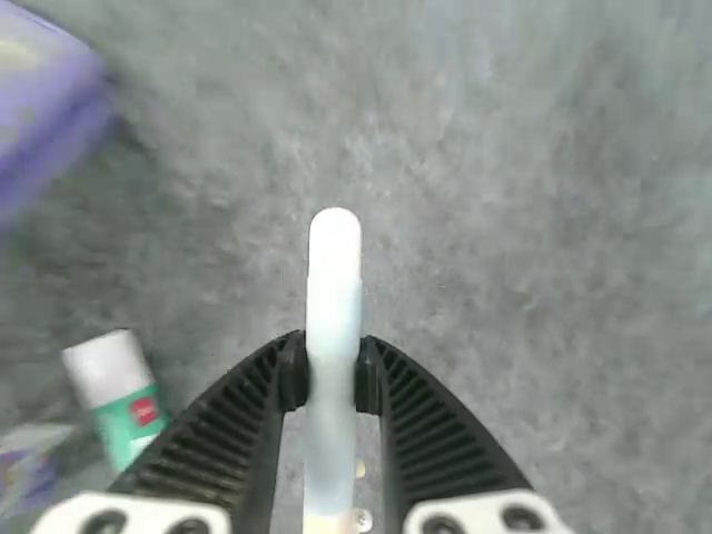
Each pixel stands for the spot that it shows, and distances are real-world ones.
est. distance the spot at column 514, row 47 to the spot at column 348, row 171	7.6 cm
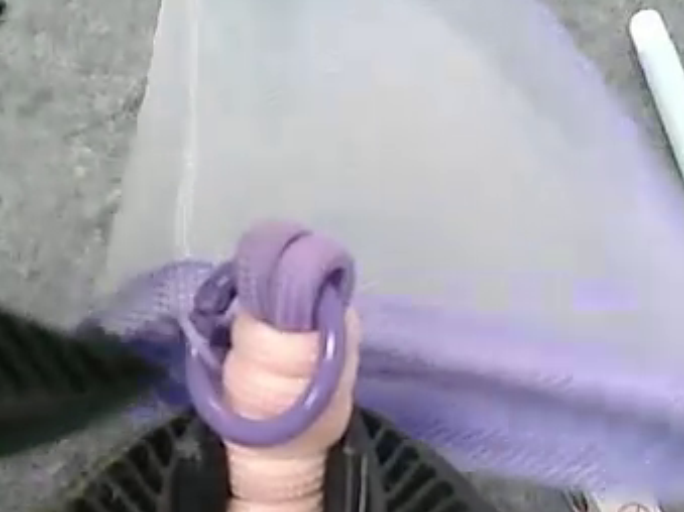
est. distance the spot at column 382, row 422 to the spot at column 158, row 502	3.3 cm
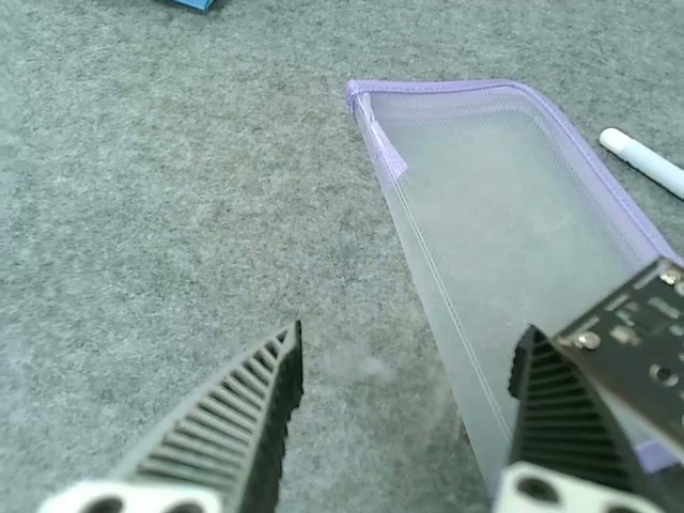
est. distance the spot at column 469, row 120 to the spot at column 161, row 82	19.2 cm
